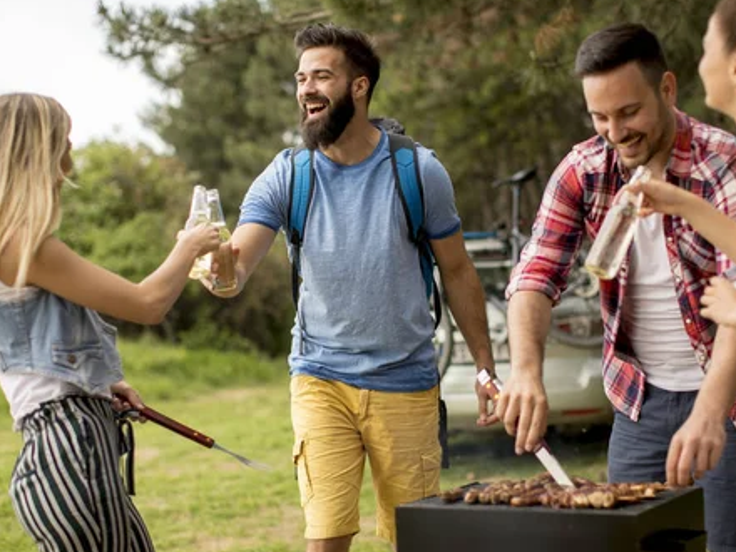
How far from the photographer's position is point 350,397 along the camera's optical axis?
4611 millimetres

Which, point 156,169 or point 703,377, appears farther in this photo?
point 156,169

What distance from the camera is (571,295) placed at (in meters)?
9.79

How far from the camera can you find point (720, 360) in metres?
3.46

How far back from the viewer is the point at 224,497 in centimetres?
950

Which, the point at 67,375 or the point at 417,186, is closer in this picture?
the point at 67,375

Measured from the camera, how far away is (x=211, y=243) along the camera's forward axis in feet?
12.7

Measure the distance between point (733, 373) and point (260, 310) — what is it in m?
18.8

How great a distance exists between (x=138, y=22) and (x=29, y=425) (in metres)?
6.70

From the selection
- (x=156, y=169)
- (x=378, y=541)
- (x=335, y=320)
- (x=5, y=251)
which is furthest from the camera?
(x=156, y=169)

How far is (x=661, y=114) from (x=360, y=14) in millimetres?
5148

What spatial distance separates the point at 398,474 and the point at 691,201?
5.85 ft

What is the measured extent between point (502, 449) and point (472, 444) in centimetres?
31

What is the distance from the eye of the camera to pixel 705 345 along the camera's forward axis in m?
3.83

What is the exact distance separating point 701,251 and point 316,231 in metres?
1.46

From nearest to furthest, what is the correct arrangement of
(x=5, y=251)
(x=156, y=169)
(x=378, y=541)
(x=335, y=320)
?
(x=5, y=251)
(x=335, y=320)
(x=378, y=541)
(x=156, y=169)

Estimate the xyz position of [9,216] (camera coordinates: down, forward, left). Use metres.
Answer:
(-0.16, 3.46, 0.95)

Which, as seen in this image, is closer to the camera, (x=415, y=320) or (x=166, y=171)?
(x=415, y=320)

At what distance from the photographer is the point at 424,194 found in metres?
4.66

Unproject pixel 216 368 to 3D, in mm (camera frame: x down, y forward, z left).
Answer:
(1298, 18080, 2114)

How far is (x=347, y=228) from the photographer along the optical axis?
463cm

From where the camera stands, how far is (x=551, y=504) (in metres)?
3.27

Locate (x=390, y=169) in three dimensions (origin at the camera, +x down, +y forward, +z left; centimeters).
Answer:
(-39, 470, -8)
